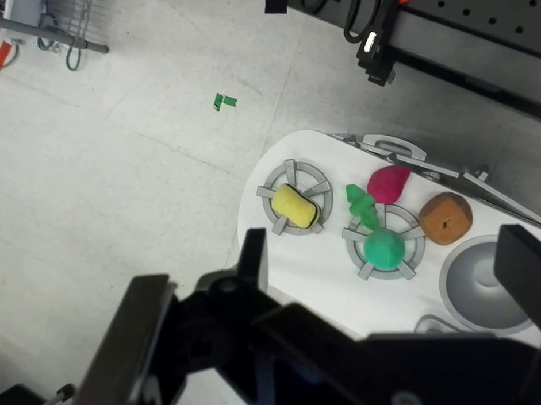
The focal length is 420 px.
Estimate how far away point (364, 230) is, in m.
0.753
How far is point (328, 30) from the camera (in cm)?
121.4
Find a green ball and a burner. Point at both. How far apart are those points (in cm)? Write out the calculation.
Green ball: pixel (383, 243), depth ≈ 68.8 cm
Burner: pixel (294, 171), depth ≈ 78.7 cm
Offset across the image ≈ 19.5 cm
Depth offset = 78.7 - 68.8 = 9.9 cm
Distance = sqrt(offset across the image^2 + depth offset^2) = sqrt(19.5^2 + 9.9^2) = 21.9 cm
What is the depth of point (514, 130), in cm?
110.4
